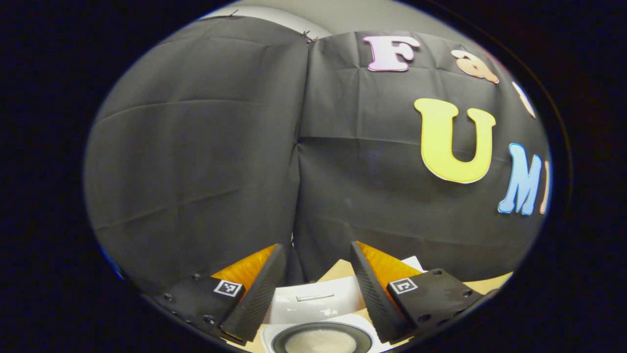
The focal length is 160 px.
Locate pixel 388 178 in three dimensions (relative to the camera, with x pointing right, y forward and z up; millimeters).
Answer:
(276, 535, 2)

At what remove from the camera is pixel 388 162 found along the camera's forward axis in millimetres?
529

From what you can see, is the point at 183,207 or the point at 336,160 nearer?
the point at 183,207

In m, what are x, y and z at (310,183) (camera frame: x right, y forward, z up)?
(-0.017, 0.714, -0.023)

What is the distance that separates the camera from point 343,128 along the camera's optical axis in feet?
1.99

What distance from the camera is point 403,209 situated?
51.0 centimetres

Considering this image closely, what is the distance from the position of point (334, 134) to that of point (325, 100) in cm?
19.6

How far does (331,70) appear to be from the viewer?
595 mm

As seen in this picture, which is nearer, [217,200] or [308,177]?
[217,200]

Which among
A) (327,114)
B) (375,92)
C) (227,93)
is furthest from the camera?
(327,114)

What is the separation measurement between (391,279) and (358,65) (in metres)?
0.82

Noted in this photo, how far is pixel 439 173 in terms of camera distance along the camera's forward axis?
1.377 ft

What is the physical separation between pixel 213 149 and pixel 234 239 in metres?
0.42

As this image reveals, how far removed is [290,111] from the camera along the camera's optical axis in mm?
649

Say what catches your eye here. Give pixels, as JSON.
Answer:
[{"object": "lid", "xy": [313, 299]}, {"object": "pot", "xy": [321, 340]}]

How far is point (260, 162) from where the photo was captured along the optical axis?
601 mm

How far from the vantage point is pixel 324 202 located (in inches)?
27.02

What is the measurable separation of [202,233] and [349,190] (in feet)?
2.06
